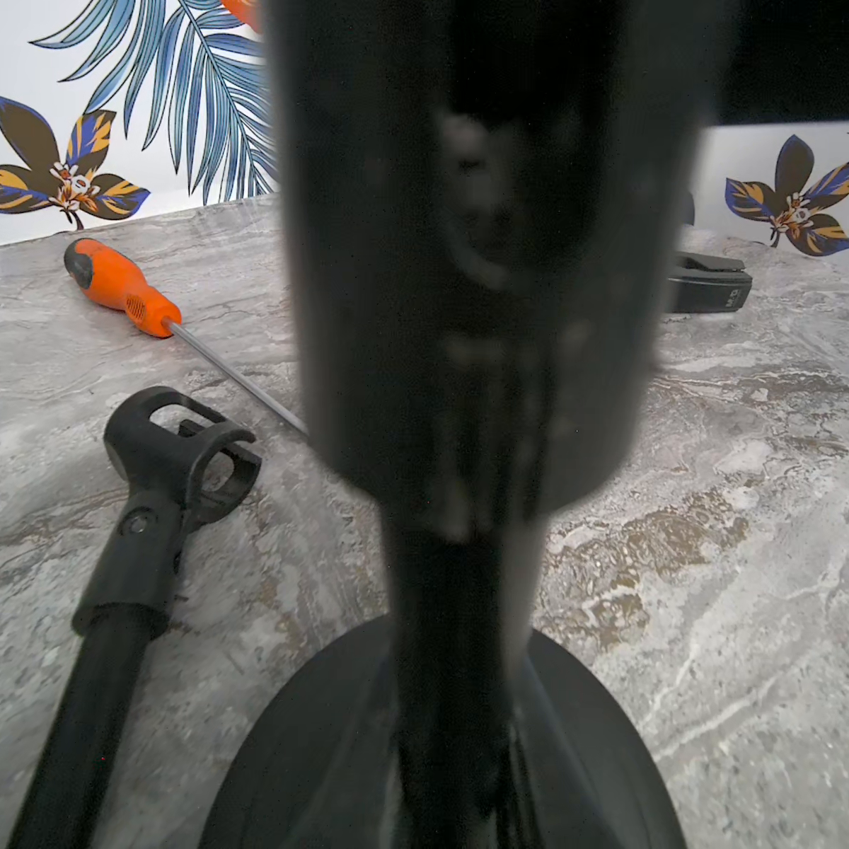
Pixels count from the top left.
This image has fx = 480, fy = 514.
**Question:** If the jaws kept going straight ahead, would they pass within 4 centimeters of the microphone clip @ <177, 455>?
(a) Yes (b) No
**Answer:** b

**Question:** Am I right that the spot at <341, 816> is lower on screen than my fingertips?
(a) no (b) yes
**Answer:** b

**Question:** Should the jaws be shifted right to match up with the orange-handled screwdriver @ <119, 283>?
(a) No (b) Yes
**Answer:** a

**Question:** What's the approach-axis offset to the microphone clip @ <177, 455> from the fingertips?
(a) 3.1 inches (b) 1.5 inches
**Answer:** a

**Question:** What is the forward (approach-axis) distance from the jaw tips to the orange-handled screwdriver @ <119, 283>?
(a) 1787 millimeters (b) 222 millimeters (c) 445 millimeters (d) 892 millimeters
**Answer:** b

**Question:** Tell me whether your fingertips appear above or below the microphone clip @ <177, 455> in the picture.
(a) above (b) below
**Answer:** b

